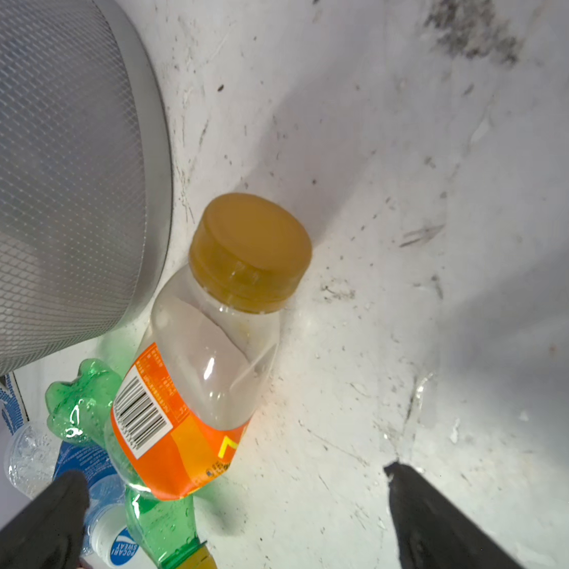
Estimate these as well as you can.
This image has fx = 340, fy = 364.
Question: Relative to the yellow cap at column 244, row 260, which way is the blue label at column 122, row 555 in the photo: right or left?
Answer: left

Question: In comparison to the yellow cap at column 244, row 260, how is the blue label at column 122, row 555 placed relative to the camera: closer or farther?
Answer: farther

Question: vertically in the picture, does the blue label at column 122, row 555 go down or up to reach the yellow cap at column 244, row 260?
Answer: up

